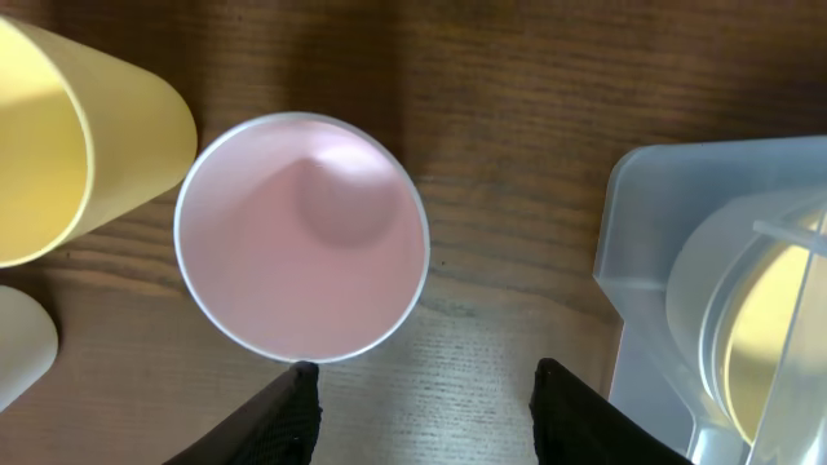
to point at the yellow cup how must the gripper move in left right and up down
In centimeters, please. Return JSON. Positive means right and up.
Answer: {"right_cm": -9.1, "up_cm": 4.3}
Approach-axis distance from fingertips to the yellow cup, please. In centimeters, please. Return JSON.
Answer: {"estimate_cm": 4.8}
